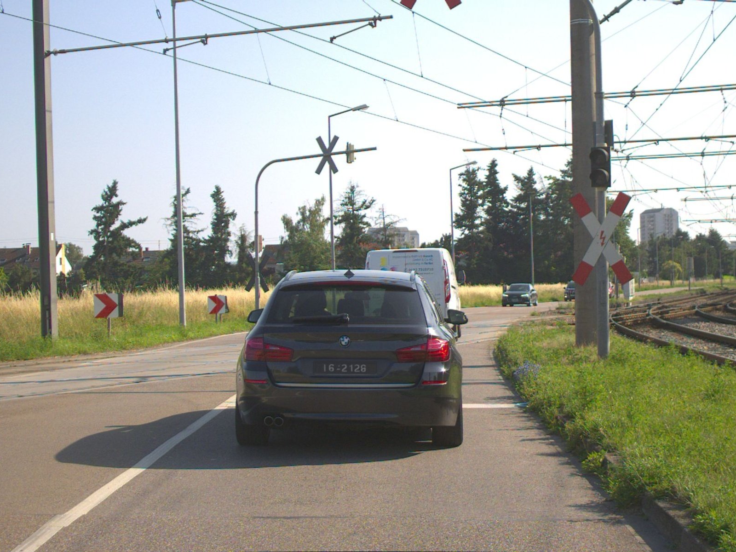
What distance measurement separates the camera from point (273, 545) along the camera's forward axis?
849 centimetres

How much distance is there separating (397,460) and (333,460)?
52 centimetres

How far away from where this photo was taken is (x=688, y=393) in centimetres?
1482

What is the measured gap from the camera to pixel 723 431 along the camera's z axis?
11710 millimetres

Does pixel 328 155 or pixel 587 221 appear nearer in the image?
pixel 587 221

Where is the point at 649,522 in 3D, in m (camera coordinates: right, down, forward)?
(1.66, 1.44, 9.28)

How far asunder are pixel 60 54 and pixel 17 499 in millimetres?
21687

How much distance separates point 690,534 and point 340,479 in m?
3.49

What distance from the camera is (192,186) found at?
134 ft

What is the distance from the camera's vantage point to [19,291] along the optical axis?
33544 millimetres

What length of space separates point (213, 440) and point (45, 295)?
67.6 feet

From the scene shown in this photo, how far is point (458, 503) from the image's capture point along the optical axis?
10.1 meters

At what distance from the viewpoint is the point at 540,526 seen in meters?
9.18

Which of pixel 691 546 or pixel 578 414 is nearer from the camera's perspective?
pixel 691 546

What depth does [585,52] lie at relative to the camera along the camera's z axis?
80.5 ft

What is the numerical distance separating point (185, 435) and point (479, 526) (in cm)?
520

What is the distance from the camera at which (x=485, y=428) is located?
14688 mm

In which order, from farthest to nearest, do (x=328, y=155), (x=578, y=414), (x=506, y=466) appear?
(x=328, y=155) → (x=578, y=414) → (x=506, y=466)

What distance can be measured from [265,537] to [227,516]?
2.85ft

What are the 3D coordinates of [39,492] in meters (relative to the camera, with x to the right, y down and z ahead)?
(-2.15, 1.41, 10.32)

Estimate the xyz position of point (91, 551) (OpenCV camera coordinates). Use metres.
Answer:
(-1.45, 1.43, 8.25)

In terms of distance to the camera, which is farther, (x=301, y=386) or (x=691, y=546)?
(x=301, y=386)

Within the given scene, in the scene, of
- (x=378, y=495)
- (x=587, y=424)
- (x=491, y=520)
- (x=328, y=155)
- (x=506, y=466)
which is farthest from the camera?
(x=328, y=155)
